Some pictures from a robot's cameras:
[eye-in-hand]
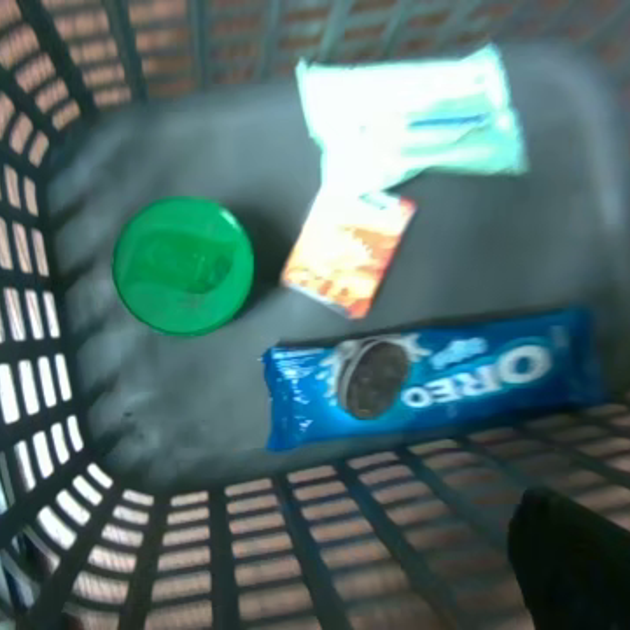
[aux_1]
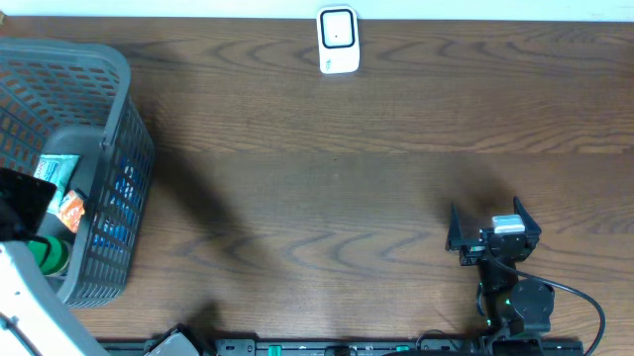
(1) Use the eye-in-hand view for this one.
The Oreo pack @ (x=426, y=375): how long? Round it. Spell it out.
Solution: Twenty centimetres.
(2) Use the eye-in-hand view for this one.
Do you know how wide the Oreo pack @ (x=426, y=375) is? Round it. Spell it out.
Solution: Seven centimetres.
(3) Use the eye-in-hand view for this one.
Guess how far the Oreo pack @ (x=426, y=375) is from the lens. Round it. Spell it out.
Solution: Thirty-three centimetres.
